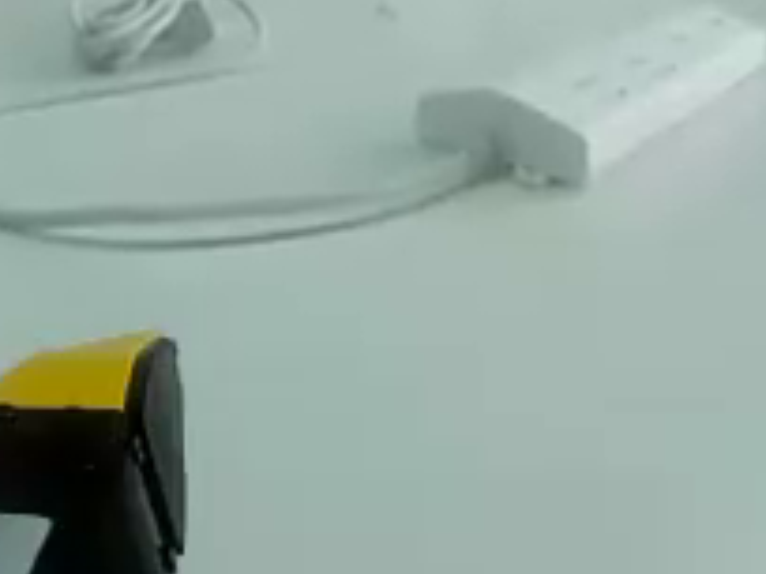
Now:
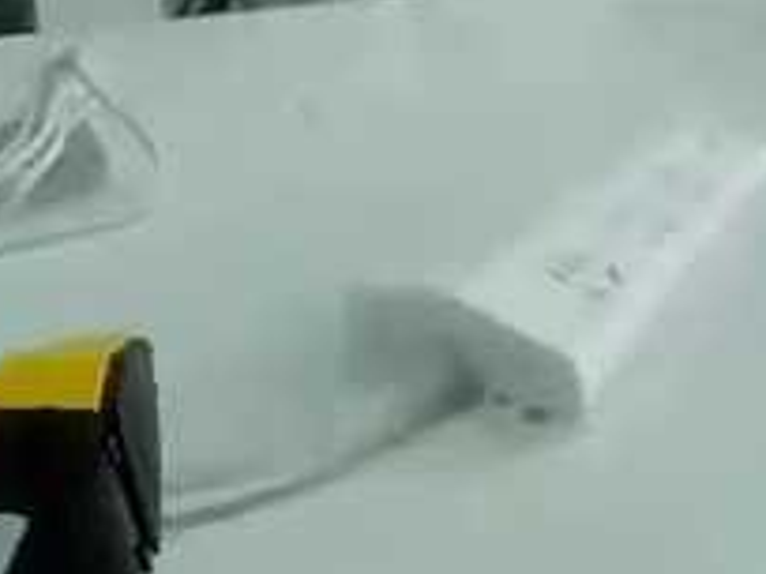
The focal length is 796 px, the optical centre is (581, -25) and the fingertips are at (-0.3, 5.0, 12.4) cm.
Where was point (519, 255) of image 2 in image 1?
[550, 73]
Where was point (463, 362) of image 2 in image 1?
[501, 145]
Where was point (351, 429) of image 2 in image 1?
[411, 185]
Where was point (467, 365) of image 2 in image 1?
[503, 147]
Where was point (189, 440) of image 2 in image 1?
[287, 185]
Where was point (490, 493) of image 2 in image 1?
[516, 231]
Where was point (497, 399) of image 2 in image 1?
[525, 169]
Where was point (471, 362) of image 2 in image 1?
[506, 144]
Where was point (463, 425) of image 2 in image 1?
[498, 188]
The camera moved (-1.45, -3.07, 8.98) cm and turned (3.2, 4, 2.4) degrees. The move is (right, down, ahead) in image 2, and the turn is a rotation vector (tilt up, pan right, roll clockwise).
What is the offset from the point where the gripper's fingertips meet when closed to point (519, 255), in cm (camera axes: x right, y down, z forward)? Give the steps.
Same point in image 1: (550, 73)
Lens distortion: too large to triangulate
Depth ≈ 25.7 cm
Right of the camera ≈ -2.1 cm
Down from the camera ≈ 9.5 cm
Offset = (right, down, depth) − fingertips = (-2.1, 9.5, 25.7) − (-0.3, 5.0, 12.4) = (-1.8, 4.5, 13.3) cm
Between the fingers? no
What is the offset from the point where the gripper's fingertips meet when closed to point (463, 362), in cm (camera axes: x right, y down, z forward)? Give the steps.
Same point in image 1: (501, 145)
Lens distortion: too large to triangulate
Depth ≈ 22.2 cm
Right of the camera ≈ -3.6 cm
Down from the camera ≈ 11.9 cm
Offset = (right, down, depth) − fingertips = (-3.6, 11.9, 22.2) − (-0.3, 5.0, 12.4) = (-3.3, 6.9, 9.8) cm
Between the fingers? no
